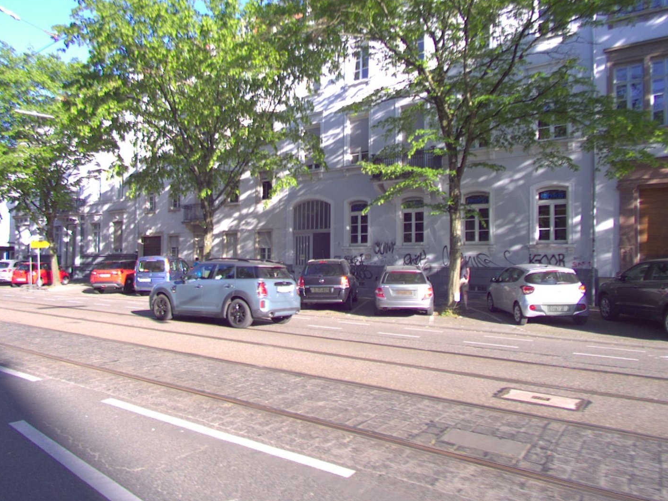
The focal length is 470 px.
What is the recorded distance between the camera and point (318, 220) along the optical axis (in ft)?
75.0

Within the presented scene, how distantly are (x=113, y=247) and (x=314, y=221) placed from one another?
16139 millimetres

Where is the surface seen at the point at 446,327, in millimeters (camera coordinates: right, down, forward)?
(2902, 1921, 12460)

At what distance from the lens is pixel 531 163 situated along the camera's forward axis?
1762 cm

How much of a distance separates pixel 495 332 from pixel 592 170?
8.32m

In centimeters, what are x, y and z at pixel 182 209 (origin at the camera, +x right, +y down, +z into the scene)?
(-915, -241, 2821)

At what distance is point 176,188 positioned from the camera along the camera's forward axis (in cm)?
2462

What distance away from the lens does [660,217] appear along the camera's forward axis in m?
15.8

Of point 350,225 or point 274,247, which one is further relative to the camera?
point 274,247

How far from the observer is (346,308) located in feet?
50.3

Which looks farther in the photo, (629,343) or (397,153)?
(397,153)

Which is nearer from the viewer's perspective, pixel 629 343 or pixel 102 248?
pixel 629 343

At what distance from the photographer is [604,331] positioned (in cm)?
1156

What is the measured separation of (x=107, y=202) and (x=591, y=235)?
29964 millimetres

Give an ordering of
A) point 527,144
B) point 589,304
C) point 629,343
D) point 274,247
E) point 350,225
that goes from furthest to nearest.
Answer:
point 274,247 > point 350,225 > point 527,144 > point 589,304 > point 629,343

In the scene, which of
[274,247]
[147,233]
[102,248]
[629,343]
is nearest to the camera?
[629,343]

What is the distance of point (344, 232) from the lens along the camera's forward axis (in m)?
21.9

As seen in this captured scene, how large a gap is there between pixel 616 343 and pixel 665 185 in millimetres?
7981

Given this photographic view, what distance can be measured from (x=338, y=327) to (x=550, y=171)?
1018 centimetres

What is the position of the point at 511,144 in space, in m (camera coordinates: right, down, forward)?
(6.62, -3.85, 18.06)

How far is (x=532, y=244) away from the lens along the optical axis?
17.5 m

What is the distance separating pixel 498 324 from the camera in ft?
41.8

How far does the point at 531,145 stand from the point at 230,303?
12585mm
